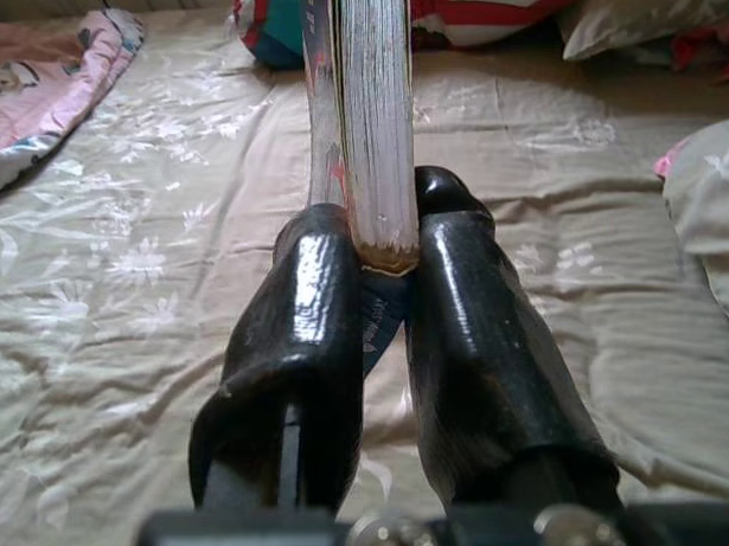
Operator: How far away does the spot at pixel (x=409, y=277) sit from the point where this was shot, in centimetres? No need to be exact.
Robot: ~7 cm
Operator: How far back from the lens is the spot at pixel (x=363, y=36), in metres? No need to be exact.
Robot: ~0.07 m
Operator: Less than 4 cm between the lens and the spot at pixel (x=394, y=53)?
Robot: no
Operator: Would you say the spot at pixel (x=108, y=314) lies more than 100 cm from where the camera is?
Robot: no
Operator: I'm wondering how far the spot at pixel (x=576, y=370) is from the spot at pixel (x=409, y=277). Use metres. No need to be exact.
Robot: ~0.45 m
